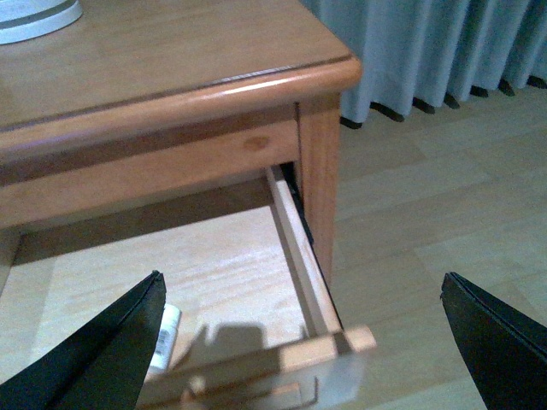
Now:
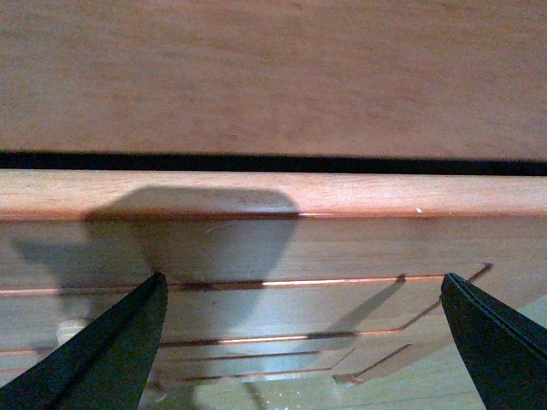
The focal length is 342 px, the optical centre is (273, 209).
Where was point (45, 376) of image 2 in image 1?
on the gripper
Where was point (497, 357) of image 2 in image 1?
on the gripper
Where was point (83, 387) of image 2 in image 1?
on the gripper
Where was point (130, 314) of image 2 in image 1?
on the gripper
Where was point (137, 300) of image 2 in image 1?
on the gripper
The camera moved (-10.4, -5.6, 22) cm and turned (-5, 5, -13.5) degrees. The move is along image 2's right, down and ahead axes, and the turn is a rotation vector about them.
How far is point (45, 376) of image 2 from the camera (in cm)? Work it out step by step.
In image 1: it moves with the camera, so can't triangulate
Estimated depth ≈ 6.2 cm
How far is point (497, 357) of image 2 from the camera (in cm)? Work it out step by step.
In image 1: it moves with the camera, so can't triangulate
Estimated depth ≈ 7.9 cm
